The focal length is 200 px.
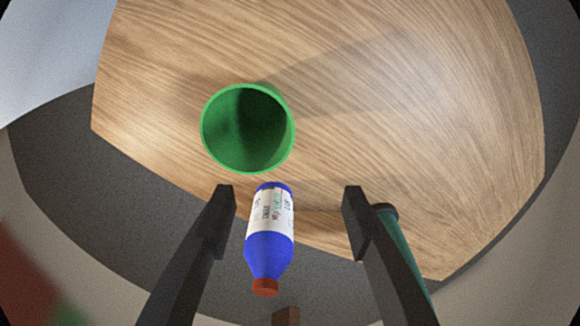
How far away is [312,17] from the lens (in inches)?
7.95

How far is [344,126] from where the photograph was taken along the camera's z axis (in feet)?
0.910

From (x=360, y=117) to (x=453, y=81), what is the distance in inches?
7.16

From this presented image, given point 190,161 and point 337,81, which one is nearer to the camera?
point 337,81

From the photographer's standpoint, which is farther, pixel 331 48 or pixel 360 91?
pixel 360 91

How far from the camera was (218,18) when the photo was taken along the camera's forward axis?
0.199 m

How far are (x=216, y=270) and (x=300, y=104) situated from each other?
219.9 centimetres

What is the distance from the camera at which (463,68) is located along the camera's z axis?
0.216 m

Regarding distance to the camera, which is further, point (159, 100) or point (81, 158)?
point (81, 158)

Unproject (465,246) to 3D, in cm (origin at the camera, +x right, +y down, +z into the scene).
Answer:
(64.2, 30.7, 49.0)

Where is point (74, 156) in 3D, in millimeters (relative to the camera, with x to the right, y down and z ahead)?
(-2093, -66, 1141)

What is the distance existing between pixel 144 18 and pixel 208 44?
0.409 feet

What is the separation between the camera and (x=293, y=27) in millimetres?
209

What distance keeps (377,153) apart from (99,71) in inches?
19.92

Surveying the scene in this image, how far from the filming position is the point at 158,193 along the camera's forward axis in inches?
51.93

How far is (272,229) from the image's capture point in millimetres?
239

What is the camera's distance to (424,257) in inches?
19.13
